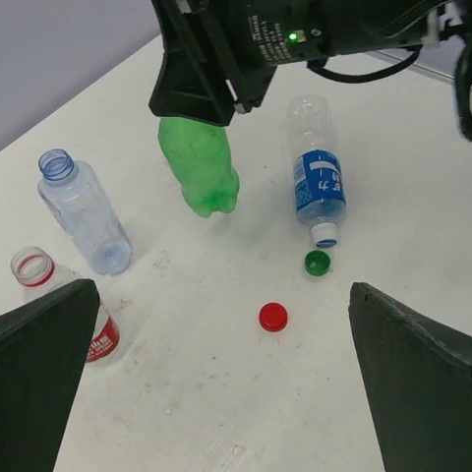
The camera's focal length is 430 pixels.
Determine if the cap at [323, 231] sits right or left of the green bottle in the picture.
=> right
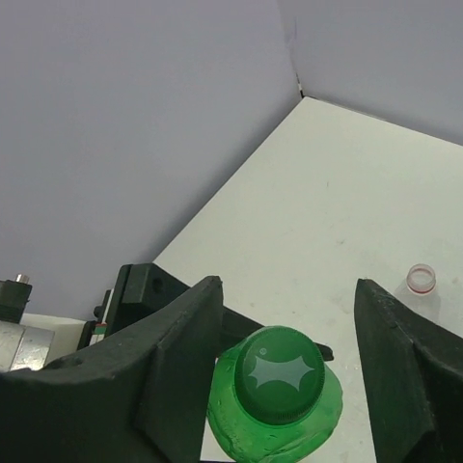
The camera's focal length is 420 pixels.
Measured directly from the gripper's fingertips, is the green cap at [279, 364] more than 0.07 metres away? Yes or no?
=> No.
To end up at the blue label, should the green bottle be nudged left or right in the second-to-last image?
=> right
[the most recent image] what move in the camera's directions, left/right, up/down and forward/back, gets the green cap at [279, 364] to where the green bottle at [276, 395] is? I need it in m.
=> 0.001 left; 0.009 down; 0.004 back
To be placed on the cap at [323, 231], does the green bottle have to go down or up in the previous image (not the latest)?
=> down
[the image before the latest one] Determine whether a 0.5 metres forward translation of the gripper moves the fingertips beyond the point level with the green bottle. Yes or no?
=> Yes.
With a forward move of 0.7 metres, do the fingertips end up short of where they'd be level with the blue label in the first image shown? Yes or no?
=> No.
